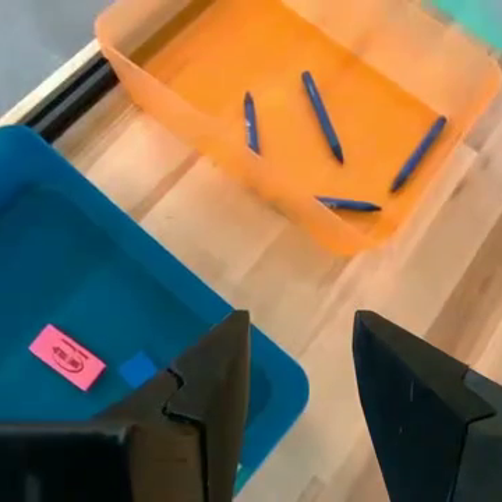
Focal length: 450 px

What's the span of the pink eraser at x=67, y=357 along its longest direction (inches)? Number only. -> 2.0
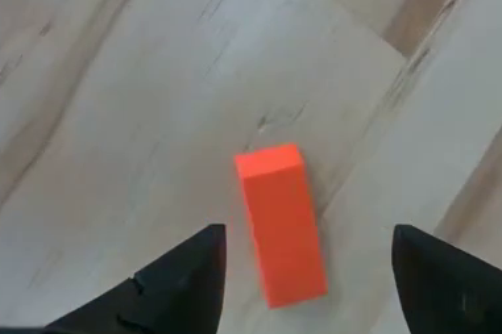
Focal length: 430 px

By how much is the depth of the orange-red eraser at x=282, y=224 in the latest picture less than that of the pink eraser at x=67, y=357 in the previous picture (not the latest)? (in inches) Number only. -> 6.5
